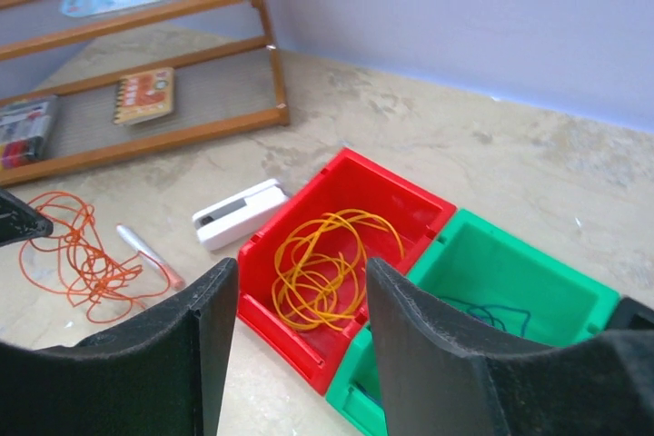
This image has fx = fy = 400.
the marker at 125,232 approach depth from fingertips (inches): 7.7
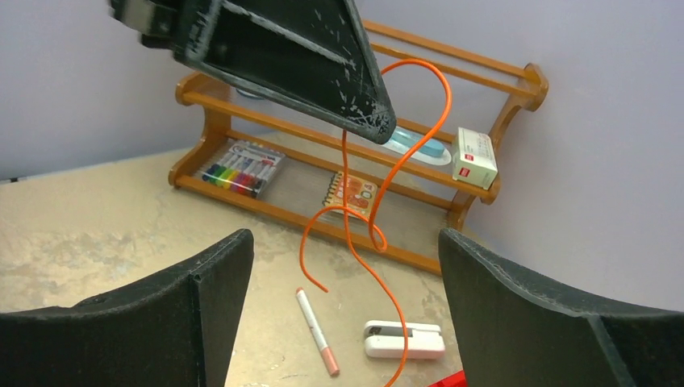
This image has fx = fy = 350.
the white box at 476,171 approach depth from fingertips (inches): 10.0
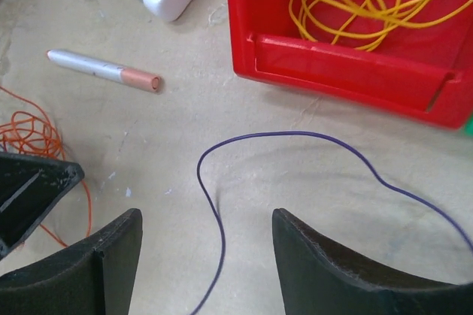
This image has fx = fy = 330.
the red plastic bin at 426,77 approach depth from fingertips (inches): 1.7
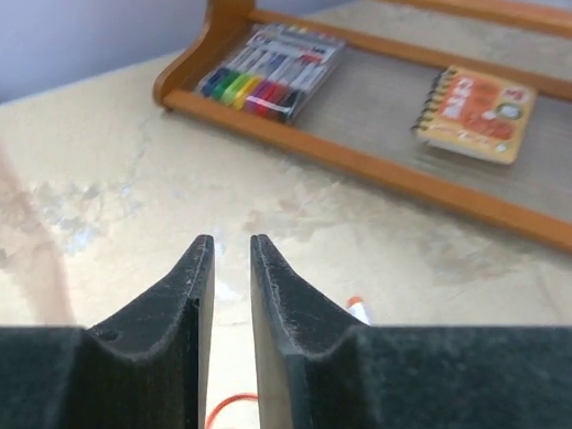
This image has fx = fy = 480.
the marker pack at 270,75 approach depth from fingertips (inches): 12.3
